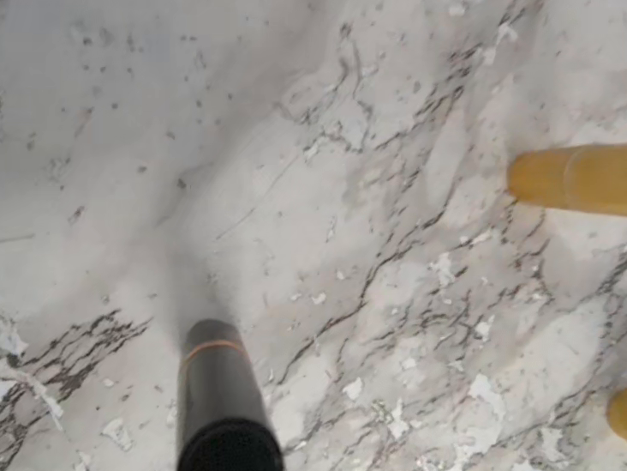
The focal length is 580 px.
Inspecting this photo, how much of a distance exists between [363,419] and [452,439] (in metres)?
0.034

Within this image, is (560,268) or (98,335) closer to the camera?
(98,335)

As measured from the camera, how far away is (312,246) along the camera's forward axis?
0.188 meters

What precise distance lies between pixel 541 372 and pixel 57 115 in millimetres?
182

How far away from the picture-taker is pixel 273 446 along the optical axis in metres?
0.108

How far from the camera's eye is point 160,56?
0.172m

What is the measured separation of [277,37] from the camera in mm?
179

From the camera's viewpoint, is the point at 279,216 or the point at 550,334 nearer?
the point at 279,216

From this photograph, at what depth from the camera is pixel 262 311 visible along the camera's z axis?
18.7cm

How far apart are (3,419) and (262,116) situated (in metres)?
0.115

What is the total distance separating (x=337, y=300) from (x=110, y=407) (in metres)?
0.077

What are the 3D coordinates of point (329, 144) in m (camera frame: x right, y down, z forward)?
(0.005, -0.028, 0.186)

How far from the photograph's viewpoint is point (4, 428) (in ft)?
0.569

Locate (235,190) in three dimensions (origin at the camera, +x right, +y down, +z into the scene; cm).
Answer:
(-2.4, -1.4, 18.1)

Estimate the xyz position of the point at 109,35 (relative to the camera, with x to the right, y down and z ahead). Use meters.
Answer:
(-0.061, -0.056, 0.169)

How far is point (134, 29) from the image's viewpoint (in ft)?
0.558

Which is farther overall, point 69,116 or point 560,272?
point 560,272

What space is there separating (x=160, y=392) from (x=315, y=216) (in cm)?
7.1

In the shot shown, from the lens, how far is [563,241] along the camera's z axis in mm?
208

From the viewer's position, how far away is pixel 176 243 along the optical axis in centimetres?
17.9

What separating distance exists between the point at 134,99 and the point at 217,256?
5.1 centimetres
